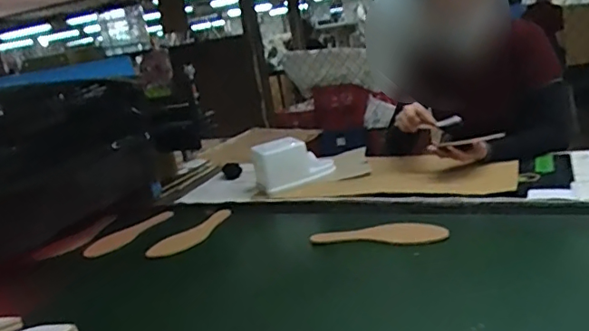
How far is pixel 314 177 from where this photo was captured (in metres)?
1.250

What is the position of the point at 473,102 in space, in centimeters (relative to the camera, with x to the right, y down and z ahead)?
(41.8, -14.7, 124.4)

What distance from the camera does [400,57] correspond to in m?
1.240

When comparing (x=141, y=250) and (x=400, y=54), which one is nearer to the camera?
(x=141, y=250)

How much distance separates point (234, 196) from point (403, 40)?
59.1cm

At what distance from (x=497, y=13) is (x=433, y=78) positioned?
0.636ft

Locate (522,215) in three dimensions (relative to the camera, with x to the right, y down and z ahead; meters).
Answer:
(0.400, 0.088, 0.936)

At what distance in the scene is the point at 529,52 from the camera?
1195 mm

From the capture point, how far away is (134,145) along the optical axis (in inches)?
49.54

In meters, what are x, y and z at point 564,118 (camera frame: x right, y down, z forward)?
(0.608, -0.105, 1.200)

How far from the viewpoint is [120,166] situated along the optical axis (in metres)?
1.225

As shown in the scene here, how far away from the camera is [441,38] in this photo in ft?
4.014

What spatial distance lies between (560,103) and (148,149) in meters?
0.963

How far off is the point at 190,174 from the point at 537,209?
38.28 inches

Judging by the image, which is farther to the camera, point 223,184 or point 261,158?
point 223,184

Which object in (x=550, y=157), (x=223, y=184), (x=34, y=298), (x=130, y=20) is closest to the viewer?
(x=34, y=298)

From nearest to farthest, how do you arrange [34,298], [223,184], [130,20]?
[34,298], [223,184], [130,20]

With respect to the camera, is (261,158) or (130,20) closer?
(261,158)

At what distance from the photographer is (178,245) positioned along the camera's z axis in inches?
42.97

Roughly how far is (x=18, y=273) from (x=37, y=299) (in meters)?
0.062

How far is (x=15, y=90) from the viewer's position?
0.900 metres

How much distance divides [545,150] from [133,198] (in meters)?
0.974

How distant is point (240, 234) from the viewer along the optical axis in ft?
3.675
